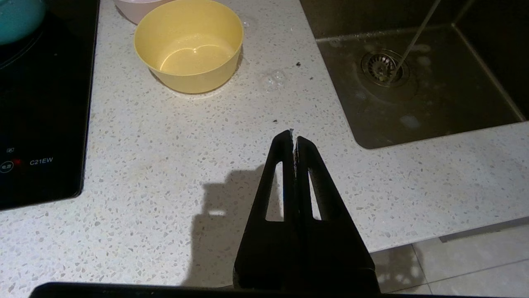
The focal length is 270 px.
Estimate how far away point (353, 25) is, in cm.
66.6
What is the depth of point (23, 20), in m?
0.331
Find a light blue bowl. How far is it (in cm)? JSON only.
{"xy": [22, 13], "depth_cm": 33.0}
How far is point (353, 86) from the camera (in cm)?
62.2
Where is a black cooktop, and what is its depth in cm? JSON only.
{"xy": [46, 62], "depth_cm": 33.3}
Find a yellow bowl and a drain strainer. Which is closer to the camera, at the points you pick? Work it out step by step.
Yellow bowl: at (188, 35), depth ≈ 36.4 cm
Drain strainer: at (379, 61), depth ≈ 65.4 cm
Depths: 36.4 < 65.4
Closer: yellow bowl
